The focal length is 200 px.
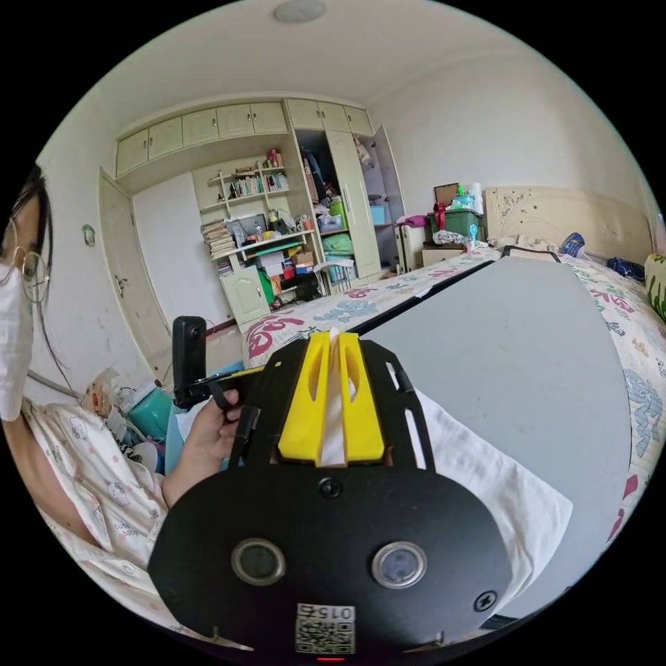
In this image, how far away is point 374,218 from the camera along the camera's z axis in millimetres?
3154

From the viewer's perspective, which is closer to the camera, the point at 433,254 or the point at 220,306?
the point at 433,254

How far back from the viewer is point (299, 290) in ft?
10.59

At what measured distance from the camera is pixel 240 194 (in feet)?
8.09

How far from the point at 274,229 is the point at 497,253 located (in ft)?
9.59

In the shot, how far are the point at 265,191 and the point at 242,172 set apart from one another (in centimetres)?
53.1

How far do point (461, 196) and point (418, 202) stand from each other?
0.95 m

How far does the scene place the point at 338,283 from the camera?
123.44 inches

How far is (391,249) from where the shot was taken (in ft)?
11.65

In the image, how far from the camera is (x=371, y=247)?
10.481 ft

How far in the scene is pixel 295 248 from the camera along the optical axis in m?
2.96

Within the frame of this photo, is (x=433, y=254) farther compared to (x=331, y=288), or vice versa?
(x=331, y=288)

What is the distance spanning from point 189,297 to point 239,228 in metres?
1.45

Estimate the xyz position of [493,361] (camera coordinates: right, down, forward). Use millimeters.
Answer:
(253, 35, 239)

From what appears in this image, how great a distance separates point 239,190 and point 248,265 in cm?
135.2

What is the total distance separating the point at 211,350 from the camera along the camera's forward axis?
2.54 metres

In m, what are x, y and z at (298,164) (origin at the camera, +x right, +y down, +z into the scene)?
(-0.453, -2.594, 2.229)

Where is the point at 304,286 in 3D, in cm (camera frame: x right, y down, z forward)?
(-39.1, -83.0, 302.2)

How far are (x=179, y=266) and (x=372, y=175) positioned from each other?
3824mm

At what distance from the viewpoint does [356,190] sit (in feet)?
8.96
